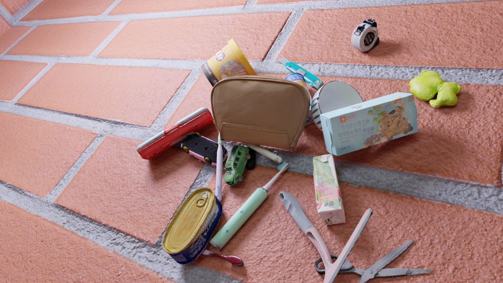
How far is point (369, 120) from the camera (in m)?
0.652
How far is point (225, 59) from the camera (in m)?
0.908
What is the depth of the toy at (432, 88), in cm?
73.5
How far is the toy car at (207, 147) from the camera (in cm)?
84.7
